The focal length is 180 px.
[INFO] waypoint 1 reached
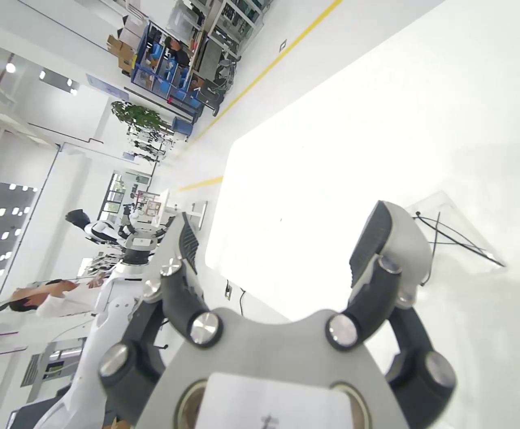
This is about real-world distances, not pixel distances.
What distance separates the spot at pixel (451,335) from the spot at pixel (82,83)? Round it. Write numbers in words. Six hundred sixty-nine centimetres.
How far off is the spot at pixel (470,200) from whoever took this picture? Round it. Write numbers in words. Twenty-three centimetres.
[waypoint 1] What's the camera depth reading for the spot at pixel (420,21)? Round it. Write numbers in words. Thirty-three centimetres.
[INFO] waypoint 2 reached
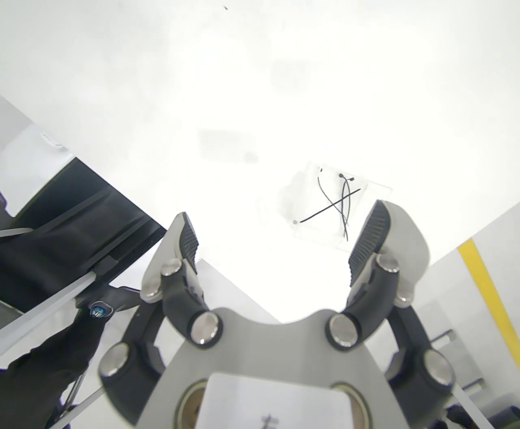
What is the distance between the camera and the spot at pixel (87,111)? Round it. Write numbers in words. Twenty centimetres.
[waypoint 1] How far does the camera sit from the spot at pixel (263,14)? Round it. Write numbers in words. Three hundred seven centimetres.
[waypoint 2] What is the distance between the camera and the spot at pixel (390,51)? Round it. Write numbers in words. Twenty-one centimetres.
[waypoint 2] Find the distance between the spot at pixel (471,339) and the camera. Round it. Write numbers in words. One hundred thirty-two centimetres.
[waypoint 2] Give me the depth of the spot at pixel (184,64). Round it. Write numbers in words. Twenty centimetres.
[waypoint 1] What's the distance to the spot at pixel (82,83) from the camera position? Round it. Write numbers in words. Four hundred thirteen centimetres.
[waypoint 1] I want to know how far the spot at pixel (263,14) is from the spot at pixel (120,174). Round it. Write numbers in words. Five hundred eighty-three centimetres.
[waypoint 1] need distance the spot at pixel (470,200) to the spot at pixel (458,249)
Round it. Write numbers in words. Six centimetres.
